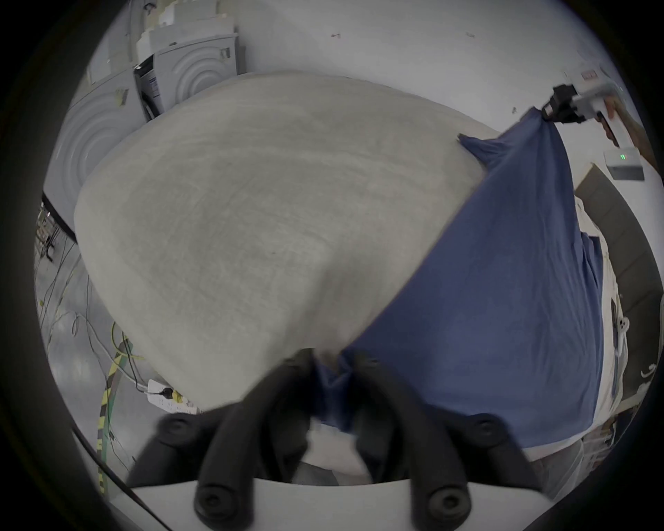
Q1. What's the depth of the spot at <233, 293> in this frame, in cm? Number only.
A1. 12.4

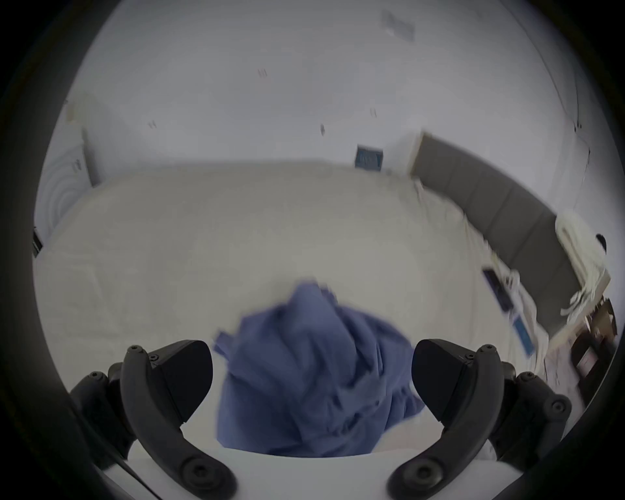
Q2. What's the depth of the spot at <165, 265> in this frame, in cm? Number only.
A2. 28.5

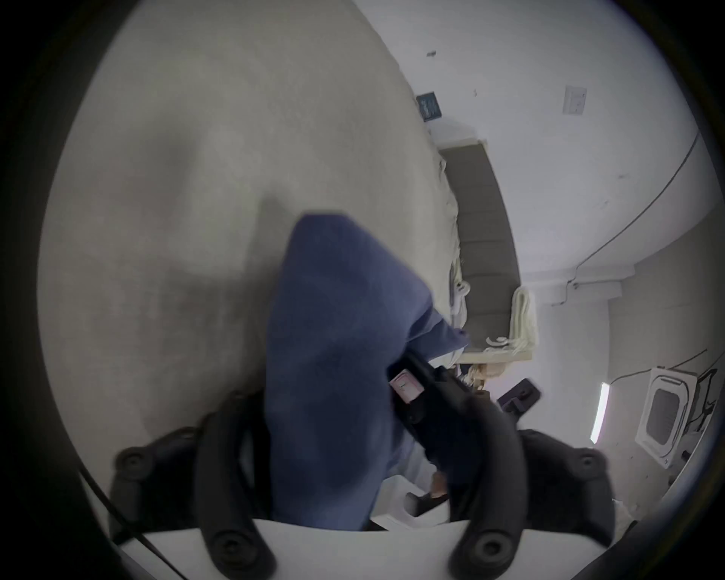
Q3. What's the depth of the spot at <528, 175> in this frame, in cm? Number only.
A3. 116.1

